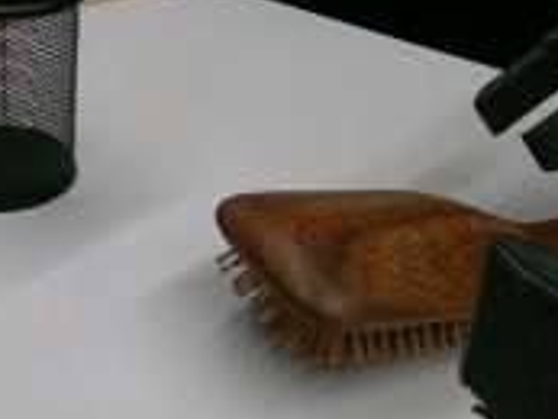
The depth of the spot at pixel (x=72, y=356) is 25.2 cm.
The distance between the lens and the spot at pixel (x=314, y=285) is 24.3 cm.
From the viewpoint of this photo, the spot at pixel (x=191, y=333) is 27.7 cm away.
